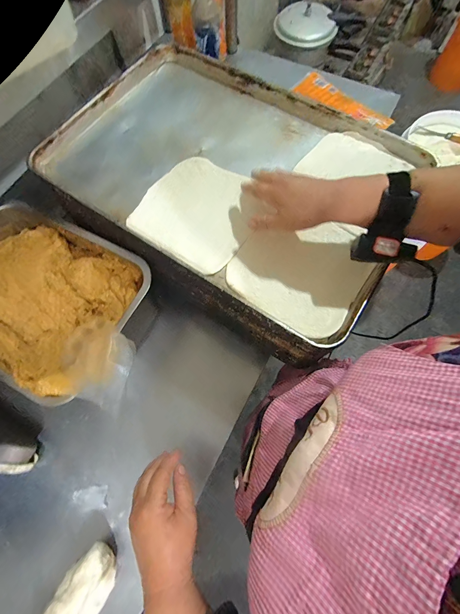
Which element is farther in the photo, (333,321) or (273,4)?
(273,4)

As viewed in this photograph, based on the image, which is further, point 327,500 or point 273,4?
point 273,4

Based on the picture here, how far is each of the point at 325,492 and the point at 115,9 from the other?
1184mm

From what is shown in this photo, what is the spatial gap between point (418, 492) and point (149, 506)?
0.27 m

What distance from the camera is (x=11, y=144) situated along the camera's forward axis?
73.1 cm

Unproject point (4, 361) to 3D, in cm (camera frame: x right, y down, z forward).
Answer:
(-36.8, 8.9, 45.3)

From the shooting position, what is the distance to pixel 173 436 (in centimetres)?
54.1

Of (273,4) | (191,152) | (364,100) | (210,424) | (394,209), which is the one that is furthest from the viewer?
(273,4)

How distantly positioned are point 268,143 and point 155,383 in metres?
0.51

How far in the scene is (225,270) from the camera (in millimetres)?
424

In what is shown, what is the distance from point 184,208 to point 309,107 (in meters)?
0.31

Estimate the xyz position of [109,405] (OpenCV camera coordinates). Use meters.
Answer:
(-0.154, 0.125, 0.353)

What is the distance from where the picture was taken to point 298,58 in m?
1.36

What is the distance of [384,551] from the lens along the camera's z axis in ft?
0.54

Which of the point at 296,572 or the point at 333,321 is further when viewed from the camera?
the point at 333,321

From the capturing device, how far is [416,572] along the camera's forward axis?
0.480 feet

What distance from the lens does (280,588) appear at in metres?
0.20

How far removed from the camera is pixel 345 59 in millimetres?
1462

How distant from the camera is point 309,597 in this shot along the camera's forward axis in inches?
7.35

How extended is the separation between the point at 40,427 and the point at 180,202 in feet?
1.62

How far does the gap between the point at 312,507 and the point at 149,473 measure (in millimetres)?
207

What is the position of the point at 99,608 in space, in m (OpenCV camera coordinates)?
(-0.191, 0.440, 0.405)

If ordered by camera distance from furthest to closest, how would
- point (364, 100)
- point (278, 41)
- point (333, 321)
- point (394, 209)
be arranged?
point (278, 41), point (364, 100), point (333, 321), point (394, 209)
